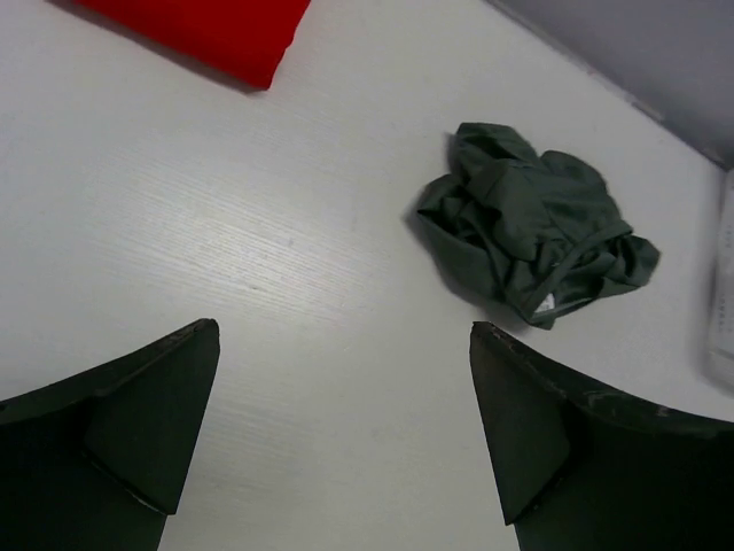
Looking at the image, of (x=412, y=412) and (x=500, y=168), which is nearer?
(x=500, y=168)

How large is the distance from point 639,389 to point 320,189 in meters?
0.471

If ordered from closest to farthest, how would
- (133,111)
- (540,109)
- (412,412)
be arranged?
(133,111), (412,412), (540,109)

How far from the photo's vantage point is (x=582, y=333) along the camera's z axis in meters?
0.532

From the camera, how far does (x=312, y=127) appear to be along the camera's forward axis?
1.378ft

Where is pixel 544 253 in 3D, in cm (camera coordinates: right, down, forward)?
(17.5, -2.5, 42.2)

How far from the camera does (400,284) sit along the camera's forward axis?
44.1cm

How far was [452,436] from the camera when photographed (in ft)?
1.467

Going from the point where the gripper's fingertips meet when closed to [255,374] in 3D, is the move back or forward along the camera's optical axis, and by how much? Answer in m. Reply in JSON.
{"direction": "forward", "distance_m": 0.228}

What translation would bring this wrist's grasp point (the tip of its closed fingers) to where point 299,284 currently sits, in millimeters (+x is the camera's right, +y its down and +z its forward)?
(-46, -13, 251)

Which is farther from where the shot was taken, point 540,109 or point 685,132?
point 685,132

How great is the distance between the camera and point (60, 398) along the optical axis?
82 millimetres

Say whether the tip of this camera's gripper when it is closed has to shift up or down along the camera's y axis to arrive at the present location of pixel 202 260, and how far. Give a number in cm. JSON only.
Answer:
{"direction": "up", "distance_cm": 3.3}

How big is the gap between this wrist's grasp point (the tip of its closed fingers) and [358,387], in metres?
0.276

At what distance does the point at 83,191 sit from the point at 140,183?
0.041 metres

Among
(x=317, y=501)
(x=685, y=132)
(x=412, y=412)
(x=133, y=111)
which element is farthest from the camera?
(x=685, y=132)

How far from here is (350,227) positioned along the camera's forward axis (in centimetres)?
42.6

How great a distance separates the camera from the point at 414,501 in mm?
424

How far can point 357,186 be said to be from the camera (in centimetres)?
43.3

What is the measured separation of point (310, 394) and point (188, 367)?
0.918 feet

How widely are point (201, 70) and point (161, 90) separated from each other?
39 millimetres

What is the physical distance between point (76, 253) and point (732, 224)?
0.825 metres

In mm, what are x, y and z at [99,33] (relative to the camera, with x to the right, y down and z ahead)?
(-206, -195, 354)

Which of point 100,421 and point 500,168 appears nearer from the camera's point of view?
point 100,421

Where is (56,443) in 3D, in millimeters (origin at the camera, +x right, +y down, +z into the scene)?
(-48, 26, 71)

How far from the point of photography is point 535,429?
9.4 cm

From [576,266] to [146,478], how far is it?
16.89 inches
